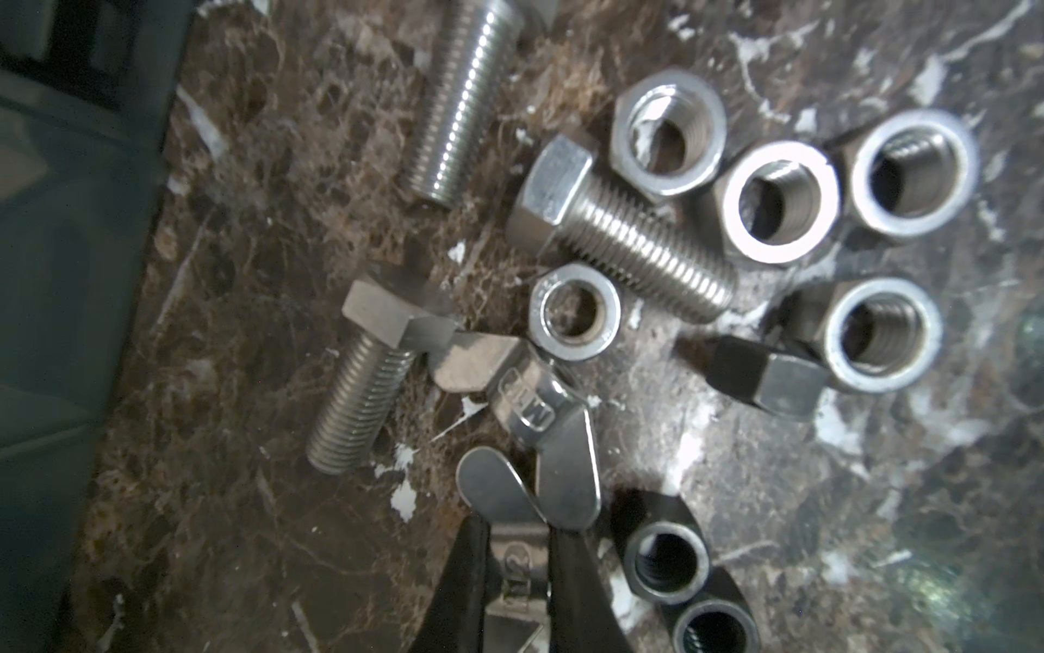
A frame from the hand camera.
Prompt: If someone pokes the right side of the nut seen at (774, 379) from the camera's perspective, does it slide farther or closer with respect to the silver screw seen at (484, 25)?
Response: closer

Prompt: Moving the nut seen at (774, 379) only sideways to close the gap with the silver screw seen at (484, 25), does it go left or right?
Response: left

